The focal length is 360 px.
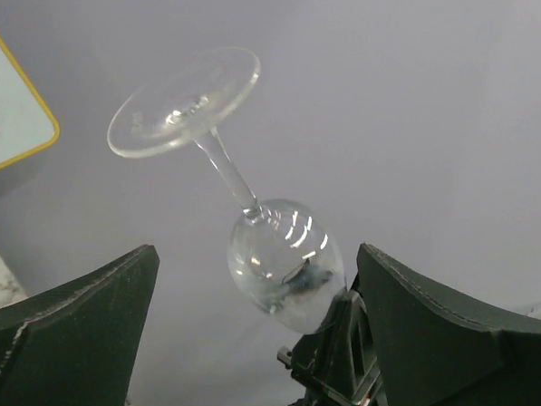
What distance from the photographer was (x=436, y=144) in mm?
551

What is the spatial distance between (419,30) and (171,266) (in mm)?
554

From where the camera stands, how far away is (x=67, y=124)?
591mm

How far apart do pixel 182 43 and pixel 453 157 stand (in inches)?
17.98

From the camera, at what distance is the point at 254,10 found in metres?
0.52

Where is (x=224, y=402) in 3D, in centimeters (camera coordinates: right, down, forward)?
(-9.5, 40.8, 71.7)

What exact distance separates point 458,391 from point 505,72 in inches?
23.26

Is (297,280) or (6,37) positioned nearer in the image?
(297,280)

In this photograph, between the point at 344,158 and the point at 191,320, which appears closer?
the point at 344,158

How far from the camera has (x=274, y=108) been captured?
21.90 inches

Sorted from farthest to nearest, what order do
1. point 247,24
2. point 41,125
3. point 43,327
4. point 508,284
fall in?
point 508,284
point 247,24
point 41,125
point 43,327

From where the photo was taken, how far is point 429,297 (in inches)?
3.46

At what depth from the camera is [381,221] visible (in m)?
0.59

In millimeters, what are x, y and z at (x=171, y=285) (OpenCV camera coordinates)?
(-182, 151, 653)

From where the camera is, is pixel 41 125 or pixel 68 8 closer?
pixel 41 125

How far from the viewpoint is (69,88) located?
57.7cm

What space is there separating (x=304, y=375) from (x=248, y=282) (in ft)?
0.38

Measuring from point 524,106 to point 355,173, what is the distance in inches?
10.53

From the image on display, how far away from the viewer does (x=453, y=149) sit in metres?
0.55

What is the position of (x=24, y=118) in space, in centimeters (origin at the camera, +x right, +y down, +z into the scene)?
(-32.6, -11.2, 46.7)

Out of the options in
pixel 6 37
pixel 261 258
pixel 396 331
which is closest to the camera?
pixel 396 331

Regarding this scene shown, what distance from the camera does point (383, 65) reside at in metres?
0.53

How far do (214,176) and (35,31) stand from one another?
358 millimetres
